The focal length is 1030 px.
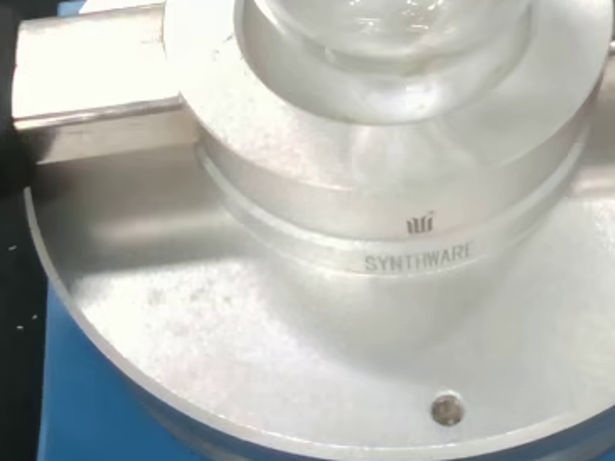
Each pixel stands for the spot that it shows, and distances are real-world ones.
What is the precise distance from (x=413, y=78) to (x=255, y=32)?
0.100 ft

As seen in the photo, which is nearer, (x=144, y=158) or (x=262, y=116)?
(x=262, y=116)

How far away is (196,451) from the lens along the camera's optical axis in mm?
201

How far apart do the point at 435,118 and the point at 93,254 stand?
67 mm

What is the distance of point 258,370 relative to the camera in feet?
0.572

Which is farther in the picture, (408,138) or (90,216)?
(90,216)

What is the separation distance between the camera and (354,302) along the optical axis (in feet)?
0.591

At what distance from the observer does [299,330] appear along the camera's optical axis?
0.178 meters

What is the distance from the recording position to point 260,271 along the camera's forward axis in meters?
0.185

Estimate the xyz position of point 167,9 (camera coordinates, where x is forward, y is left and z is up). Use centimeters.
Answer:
(18.5, 2.5, 4.0)

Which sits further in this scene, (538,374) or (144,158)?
(144,158)

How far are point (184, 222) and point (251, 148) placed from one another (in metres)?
0.029

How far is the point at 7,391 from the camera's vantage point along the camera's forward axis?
0.895 feet

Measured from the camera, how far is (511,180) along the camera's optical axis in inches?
6.67

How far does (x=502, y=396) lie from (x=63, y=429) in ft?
0.300

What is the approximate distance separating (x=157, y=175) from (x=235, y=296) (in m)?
0.031

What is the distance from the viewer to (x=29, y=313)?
28.4 cm

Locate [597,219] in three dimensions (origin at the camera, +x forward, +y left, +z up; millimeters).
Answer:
(185, -53, 2)

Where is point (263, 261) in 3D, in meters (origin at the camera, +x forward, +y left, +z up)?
(0.186, 0.008, -0.006)

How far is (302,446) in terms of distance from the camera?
166mm
